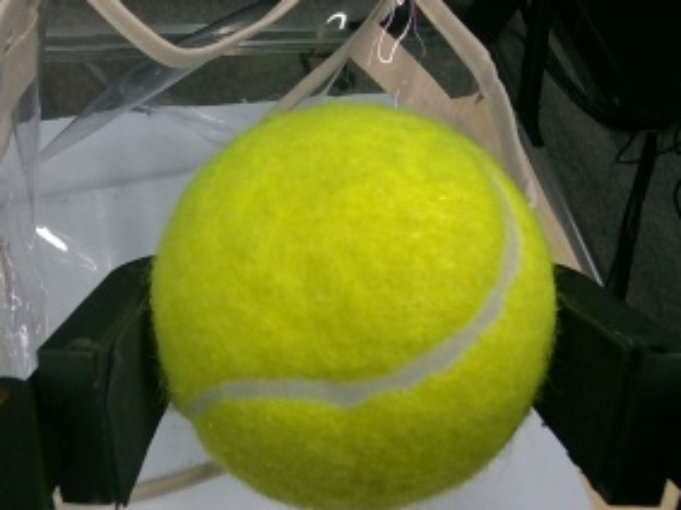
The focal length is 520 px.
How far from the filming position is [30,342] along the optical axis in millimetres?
313

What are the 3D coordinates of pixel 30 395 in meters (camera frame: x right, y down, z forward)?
(-0.038, 0.017, 0.061)

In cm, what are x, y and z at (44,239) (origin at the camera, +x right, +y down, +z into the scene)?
(-20.2, -1.1, 34.1)

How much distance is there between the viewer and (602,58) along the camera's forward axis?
4.832 ft

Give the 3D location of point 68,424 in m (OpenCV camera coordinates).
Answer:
(-0.035, 0.022, 0.065)

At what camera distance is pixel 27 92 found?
0.233 m

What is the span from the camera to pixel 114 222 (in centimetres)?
36.0

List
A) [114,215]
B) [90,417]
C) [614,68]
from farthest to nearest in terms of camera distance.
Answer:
[614,68] > [114,215] > [90,417]

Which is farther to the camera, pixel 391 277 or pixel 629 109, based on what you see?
pixel 629 109

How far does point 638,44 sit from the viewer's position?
4.594 ft

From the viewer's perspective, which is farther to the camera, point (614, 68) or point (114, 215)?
point (614, 68)

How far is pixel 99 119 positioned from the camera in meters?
0.286

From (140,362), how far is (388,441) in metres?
0.038

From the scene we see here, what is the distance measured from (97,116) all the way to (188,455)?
21.0 cm

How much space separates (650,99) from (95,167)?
1499mm

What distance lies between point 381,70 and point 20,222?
258mm

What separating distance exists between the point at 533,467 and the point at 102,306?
37.4 cm

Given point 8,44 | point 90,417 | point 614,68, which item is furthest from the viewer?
point 614,68

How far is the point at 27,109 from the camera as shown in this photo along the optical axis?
0.783ft

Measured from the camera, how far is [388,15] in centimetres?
31.2

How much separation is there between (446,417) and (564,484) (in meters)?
0.372

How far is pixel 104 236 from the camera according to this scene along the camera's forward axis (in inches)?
13.93

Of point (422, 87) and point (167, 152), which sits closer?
point (422, 87)
